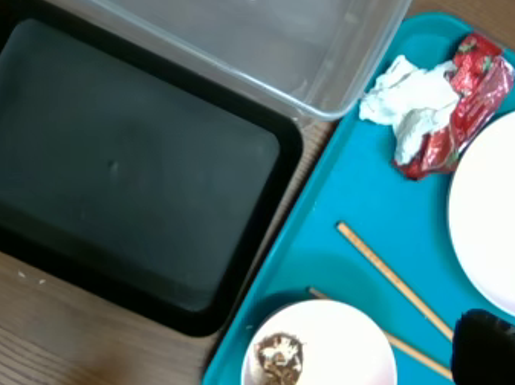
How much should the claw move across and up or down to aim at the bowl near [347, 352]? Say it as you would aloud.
Right ten centimetres and down twenty-five centimetres

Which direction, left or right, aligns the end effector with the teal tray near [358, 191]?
Right

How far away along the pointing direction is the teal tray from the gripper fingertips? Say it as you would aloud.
Thirty centimetres

